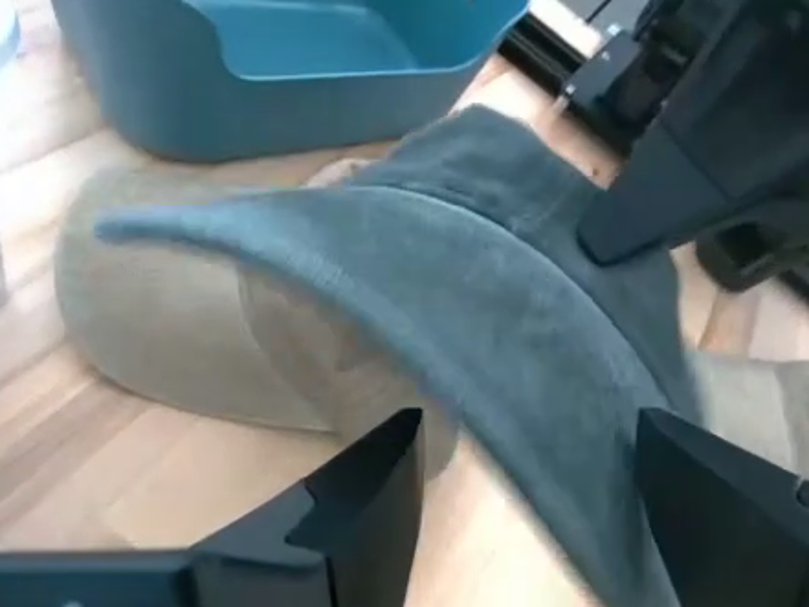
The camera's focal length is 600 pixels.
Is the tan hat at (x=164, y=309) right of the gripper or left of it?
left
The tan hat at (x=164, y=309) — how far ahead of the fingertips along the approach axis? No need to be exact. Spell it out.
sixteen centimetres
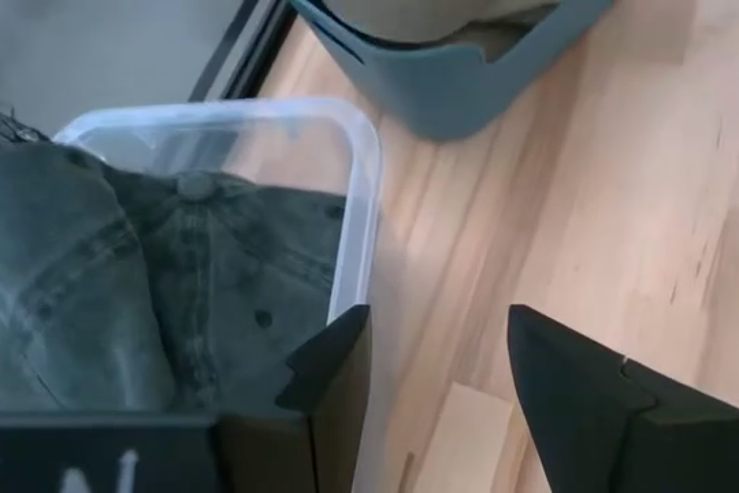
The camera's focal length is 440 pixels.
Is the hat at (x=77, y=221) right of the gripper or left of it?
left
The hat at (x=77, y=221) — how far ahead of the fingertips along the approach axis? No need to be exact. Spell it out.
six centimetres
